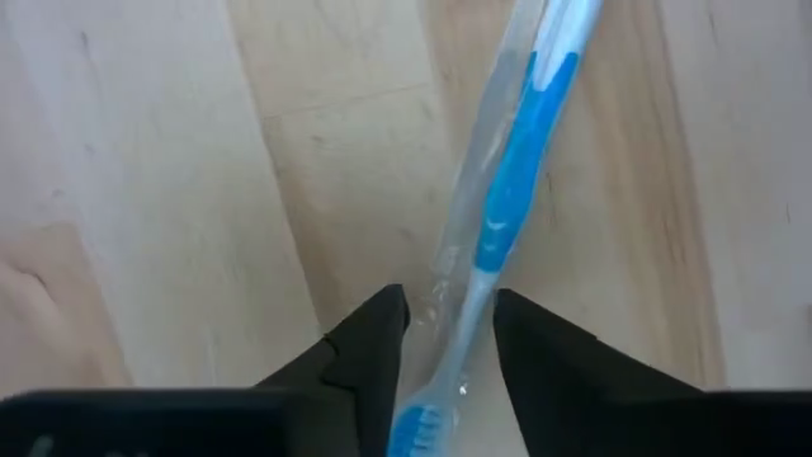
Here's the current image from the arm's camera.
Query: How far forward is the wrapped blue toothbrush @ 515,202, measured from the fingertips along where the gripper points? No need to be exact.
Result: 2 centimeters
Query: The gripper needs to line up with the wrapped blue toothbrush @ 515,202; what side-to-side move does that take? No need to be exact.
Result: 2 centimeters to the right
